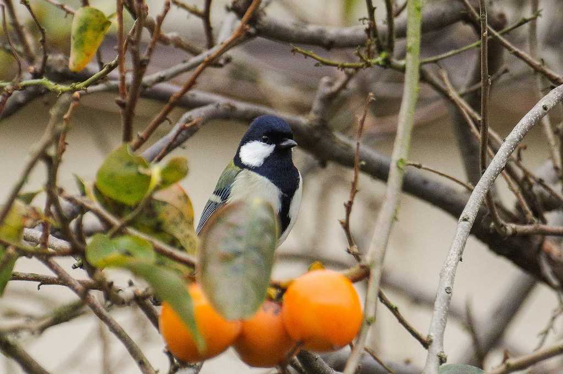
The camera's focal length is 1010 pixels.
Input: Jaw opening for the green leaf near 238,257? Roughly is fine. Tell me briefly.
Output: 4 centimetres, roughly.
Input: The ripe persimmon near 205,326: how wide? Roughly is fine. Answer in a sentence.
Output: I'd say 5 centimetres.
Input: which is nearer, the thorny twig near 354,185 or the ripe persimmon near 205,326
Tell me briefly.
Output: the ripe persimmon
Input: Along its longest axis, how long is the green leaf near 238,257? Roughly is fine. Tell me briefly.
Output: About 7 centimetres.
